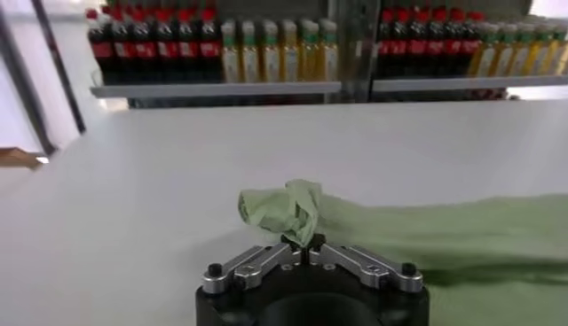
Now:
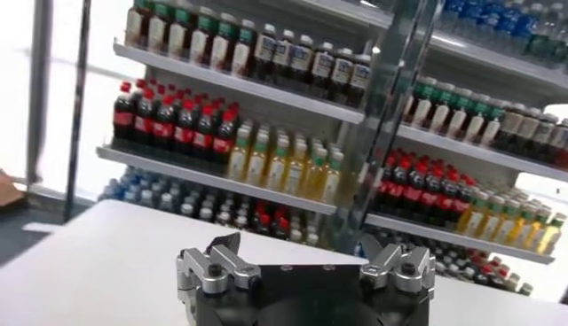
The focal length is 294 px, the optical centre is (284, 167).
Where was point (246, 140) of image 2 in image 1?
[232, 36]
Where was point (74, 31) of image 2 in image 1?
out of view
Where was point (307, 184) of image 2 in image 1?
[306, 67]
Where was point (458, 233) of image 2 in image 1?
[470, 76]
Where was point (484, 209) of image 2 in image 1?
[495, 43]
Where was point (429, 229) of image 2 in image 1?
[439, 81]
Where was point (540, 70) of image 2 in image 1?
out of view
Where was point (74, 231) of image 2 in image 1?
[97, 136]
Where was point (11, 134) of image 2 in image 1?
[9, 111]
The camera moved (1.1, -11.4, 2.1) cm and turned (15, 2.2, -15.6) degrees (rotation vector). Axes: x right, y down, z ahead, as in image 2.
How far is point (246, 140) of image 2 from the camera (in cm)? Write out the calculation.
Match in image 1: (232, 36)
Lens distortion: small
Without the rotation = (232, 36) rotated by (-15, -2.2, 15.6) degrees = (250, 109)
Disparity in y = 109 - 140 = -31 px
Pixels from centre = 109 - 167 = -58 px
Depth = (focal length * move down - pixels from centre * move ahead) / disparity = (294 * (-11.4) - (-58) * 2.1) / (-31) = (-3351.6 - (-121.8)) / (-31) = -3229.8 / (-31) = 104.2 cm
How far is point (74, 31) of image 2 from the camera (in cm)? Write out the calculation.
Match in image 1: out of view, so can't triangulate
Depth by eye ≈ 150.8 cm
